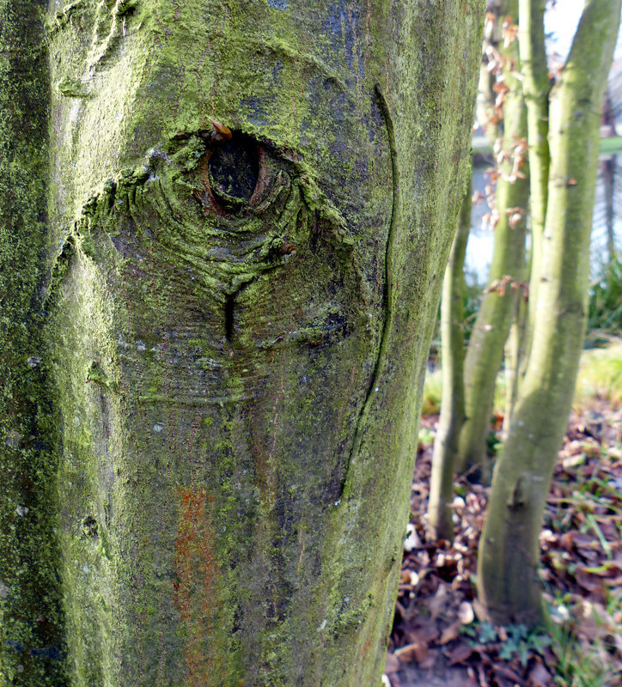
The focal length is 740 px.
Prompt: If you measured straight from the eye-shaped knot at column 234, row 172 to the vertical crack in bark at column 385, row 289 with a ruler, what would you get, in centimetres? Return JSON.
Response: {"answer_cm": 10.0}

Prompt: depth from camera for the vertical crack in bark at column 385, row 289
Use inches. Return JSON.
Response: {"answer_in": 15.2}

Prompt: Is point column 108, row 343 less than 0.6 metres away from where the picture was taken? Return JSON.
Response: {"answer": true}

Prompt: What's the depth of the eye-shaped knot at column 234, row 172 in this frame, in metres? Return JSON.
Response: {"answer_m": 0.347}

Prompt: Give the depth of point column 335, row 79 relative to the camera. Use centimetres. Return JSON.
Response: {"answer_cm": 34.9}

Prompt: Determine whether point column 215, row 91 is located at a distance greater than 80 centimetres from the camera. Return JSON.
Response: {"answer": false}

